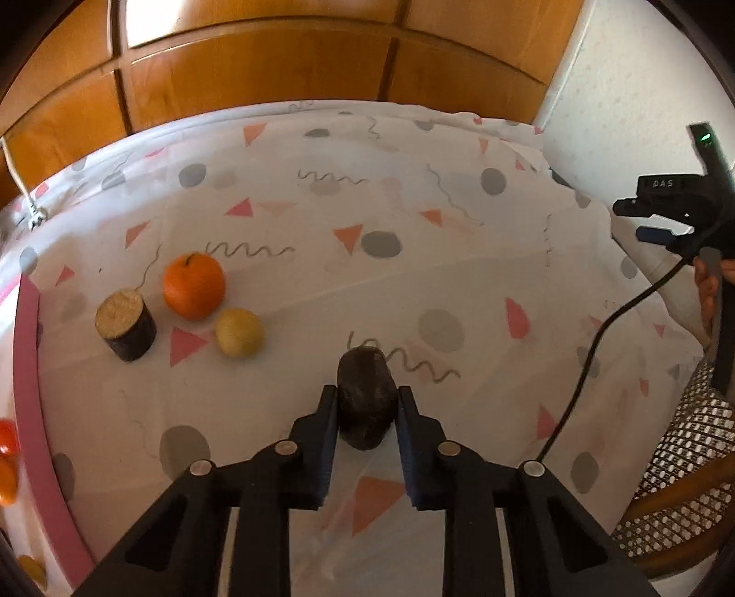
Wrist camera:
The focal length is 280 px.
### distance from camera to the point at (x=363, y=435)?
about 0.109m

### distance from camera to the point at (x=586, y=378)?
about 0.170m

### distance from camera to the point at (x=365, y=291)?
about 0.180m

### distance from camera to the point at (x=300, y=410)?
about 0.134m

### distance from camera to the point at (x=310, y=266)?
about 0.184m

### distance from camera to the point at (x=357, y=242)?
about 0.203m

